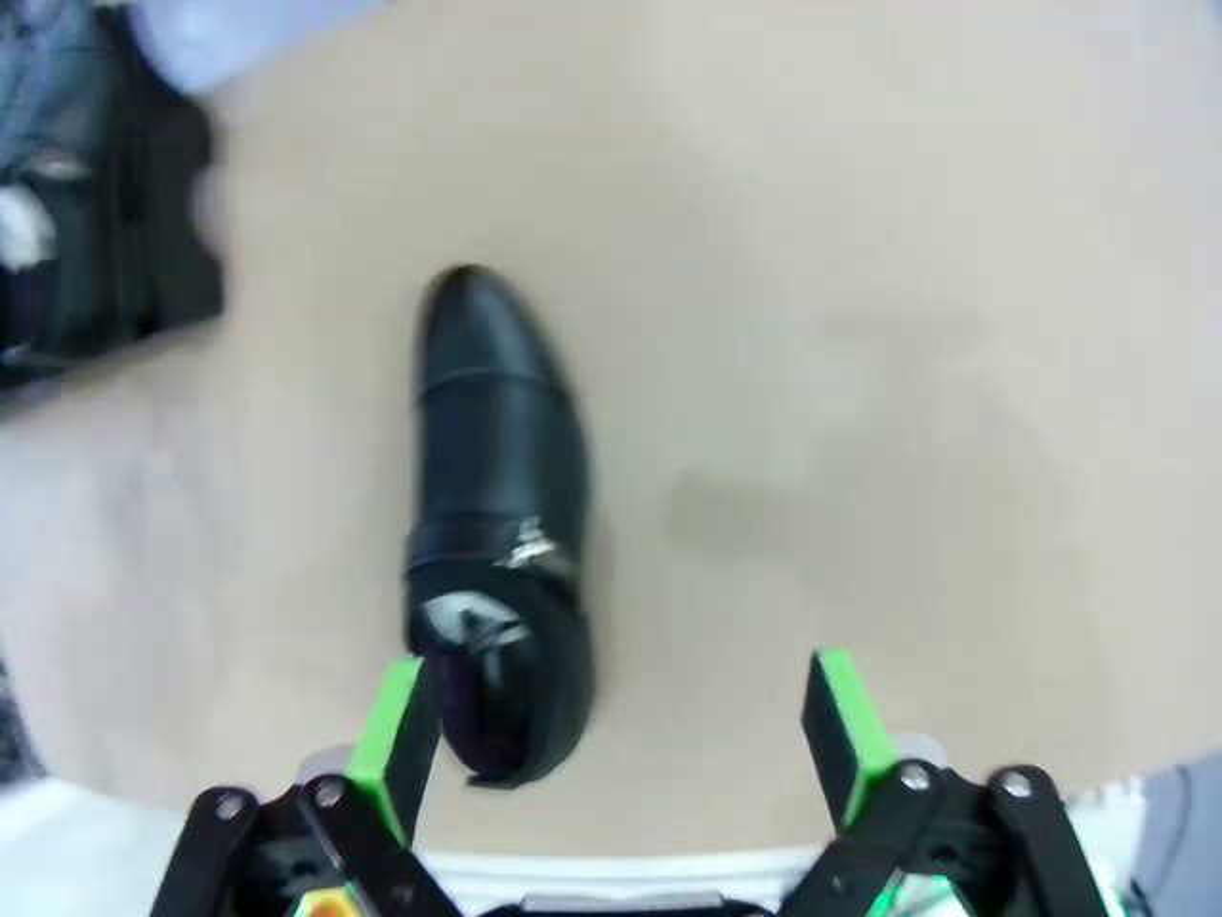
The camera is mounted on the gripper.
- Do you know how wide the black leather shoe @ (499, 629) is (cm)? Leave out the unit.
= 8.5
